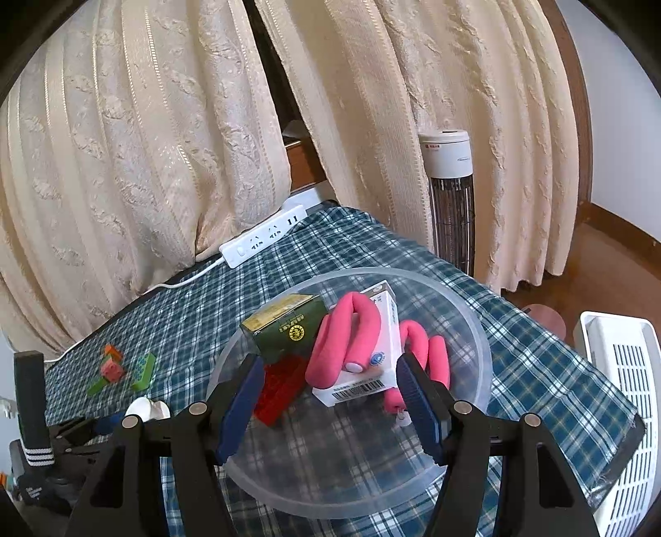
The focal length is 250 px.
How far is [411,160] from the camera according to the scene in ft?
1.387

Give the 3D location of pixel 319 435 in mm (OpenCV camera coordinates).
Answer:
(-10, 108, 168)

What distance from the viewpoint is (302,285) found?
269mm

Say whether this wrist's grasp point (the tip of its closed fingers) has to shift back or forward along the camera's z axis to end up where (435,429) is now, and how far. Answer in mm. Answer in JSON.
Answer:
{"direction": "back", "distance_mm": 63}

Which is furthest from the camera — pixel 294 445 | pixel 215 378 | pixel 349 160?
pixel 349 160

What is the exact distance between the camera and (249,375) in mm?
96

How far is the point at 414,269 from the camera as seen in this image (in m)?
0.283

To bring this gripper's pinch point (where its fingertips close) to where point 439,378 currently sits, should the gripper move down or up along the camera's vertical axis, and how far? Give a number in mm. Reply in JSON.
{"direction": "down", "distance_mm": 24}

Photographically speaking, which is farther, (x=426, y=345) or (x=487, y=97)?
(x=487, y=97)

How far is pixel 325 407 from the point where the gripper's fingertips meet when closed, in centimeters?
8.0

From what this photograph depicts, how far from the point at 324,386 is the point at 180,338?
28.2 centimetres

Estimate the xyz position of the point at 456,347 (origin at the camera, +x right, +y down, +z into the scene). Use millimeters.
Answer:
(102, 46, 188)

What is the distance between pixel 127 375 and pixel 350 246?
41.7 centimetres

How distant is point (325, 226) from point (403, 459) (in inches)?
16.09

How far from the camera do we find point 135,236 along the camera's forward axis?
39.1cm

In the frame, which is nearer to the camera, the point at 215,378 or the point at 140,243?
the point at 215,378

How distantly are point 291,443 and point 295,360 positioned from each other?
0.068m

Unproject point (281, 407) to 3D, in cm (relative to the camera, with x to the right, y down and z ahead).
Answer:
(-4.1, 9.3, 18.7)

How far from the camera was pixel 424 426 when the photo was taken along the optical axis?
7.5 centimetres

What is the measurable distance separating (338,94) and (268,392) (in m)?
0.543

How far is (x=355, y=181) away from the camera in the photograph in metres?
0.545

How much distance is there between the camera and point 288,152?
0.501 metres

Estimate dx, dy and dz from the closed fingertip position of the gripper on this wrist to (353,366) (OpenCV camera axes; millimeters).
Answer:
(12, 10, 21)

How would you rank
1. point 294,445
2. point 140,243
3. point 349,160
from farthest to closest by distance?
point 349,160
point 140,243
point 294,445

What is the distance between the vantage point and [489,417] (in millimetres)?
67

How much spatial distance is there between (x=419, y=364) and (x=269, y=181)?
1.334 feet
